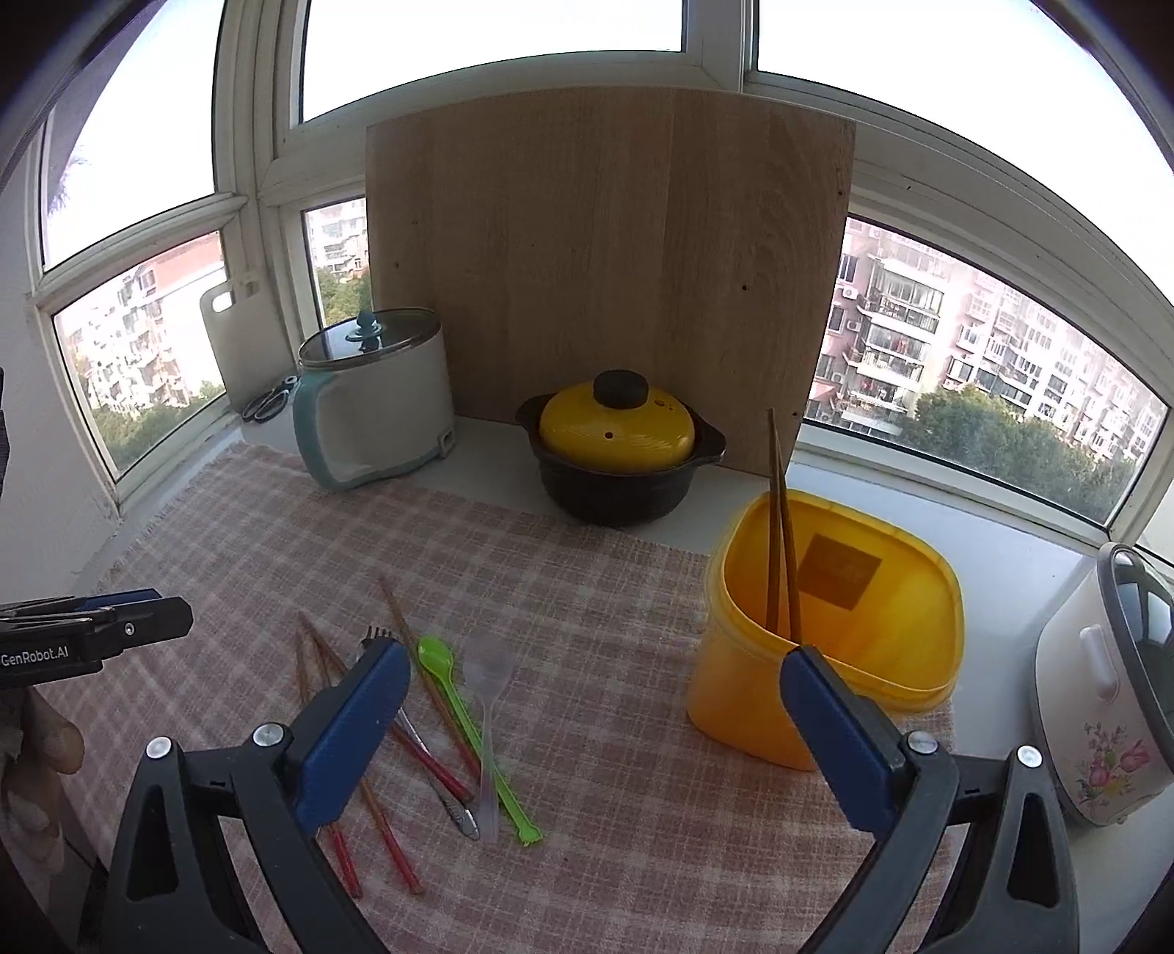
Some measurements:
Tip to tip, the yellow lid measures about 140 millimeters.
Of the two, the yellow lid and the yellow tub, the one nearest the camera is the yellow tub.
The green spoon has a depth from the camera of 312 millimeters.
